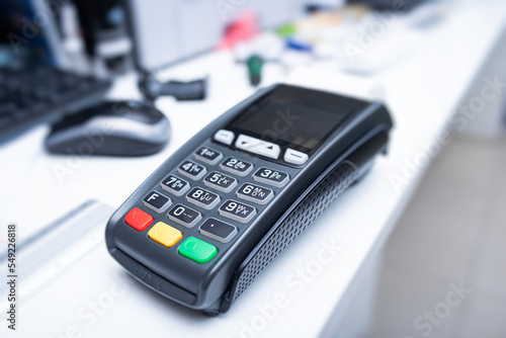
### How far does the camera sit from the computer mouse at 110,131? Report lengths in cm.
43.1 cm.

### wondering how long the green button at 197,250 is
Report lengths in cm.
1.8 cm.

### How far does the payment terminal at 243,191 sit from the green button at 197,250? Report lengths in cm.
4.5 cm.

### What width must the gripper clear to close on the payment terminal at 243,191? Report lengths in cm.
8.0 cm.

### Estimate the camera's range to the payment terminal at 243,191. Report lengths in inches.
12.8 in.

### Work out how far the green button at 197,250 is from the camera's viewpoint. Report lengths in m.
0.300 m.

